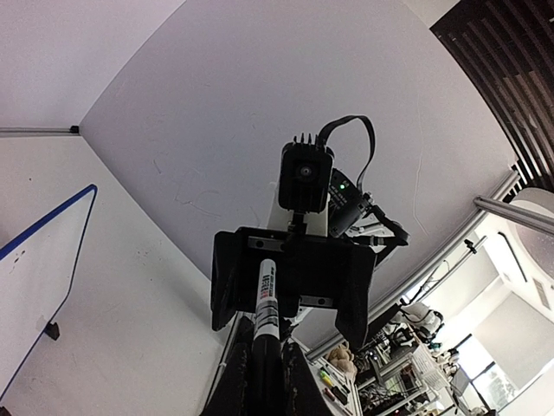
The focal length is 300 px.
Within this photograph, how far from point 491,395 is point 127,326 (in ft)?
17.982

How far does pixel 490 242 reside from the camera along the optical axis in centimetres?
348.9

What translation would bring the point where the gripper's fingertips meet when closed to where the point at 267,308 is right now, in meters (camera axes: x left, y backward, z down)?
(0.001, -0.032, -0.005)

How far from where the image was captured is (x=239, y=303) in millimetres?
230

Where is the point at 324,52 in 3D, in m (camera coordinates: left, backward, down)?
(-0.146, -0.712, -0.401)

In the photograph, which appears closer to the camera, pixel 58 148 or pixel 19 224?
pixel 19 224

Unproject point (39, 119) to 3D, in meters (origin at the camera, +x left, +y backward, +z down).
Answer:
(0.625, -0.610, -0.226)

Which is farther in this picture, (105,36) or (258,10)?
(258,10)

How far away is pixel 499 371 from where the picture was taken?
10.472 ft

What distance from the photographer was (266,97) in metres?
0.749

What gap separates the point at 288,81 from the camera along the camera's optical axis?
0.736 meters

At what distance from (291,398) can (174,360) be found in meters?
0.525

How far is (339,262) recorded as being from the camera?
0.225 m

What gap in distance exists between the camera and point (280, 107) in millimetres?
751

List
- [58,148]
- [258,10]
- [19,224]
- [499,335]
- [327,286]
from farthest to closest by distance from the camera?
1. [499,335]
2. [258,10]
3. [58,148]
4. [19,224]
5. [327,286]

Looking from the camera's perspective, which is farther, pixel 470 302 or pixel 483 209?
pixel 470 302

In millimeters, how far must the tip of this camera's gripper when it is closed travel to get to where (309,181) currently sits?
134

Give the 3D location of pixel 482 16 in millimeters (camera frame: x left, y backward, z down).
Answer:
(-1491, -1397, -1303)

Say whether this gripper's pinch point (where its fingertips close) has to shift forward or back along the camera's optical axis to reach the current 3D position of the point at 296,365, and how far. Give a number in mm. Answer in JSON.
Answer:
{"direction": "back", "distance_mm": 18}

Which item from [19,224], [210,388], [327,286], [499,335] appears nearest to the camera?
[327,286]

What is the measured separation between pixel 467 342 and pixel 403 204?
4732 mm

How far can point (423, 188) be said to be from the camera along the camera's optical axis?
0.746 meters

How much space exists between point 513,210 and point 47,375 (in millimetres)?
995

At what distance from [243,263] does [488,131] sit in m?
0.853

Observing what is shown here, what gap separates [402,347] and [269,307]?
3605 mm

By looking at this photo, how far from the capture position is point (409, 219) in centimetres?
76.4

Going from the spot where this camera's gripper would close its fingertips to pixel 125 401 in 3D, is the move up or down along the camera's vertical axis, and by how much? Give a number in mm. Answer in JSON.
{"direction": "down", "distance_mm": 247}
